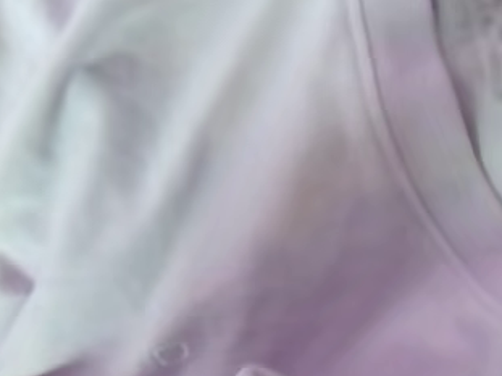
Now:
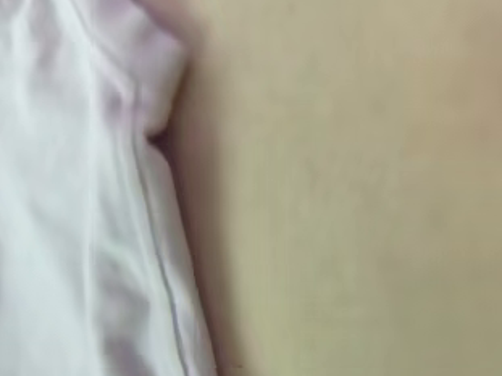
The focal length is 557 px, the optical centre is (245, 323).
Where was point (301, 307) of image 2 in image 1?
out of view
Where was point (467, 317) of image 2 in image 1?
out of view
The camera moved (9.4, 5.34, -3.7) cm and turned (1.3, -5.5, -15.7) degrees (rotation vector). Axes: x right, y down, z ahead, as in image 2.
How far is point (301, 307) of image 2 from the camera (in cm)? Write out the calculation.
In image 1: out of view, so can't triangulate
Depth ≈ 18.5 cm
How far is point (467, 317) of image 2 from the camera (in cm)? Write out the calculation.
In image 1: out of view, so can't triangulate
Depth ≈ 16.7 cm
